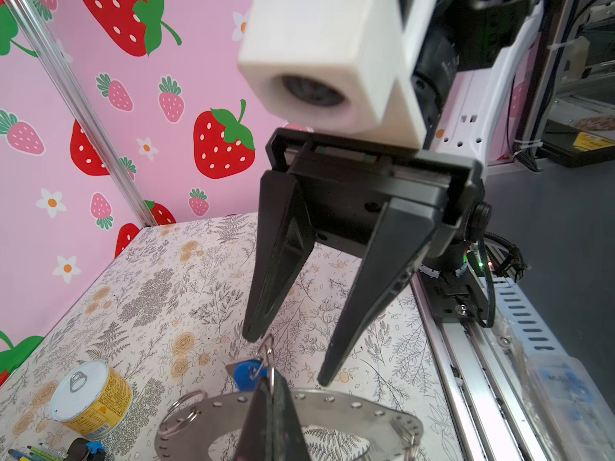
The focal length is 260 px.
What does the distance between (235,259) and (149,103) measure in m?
0.44

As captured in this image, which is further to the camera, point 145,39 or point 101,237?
point 101,237

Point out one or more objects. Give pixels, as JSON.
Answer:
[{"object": "blue key", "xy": [248, 373]}]

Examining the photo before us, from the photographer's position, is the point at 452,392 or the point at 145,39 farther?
the point at 145,39

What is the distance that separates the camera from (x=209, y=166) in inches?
27.54

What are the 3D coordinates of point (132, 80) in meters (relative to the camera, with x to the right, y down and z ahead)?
(-0.425, -0.341, 0.586)

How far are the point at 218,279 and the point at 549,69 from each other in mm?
721

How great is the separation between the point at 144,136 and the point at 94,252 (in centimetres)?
32.5

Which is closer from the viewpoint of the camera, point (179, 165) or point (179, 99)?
point (179, 99)

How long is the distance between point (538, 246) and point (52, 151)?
990 millimetres

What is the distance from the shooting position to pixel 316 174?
12.5 centimetres

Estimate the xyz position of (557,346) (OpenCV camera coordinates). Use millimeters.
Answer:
(283, 125, 332)

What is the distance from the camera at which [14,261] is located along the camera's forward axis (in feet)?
1.47

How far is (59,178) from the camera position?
555 millimetres

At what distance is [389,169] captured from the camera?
0.398 ft

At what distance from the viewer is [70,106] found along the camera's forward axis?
0.60 metres

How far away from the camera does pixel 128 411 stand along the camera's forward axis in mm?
323

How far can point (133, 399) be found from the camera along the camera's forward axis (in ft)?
1.10
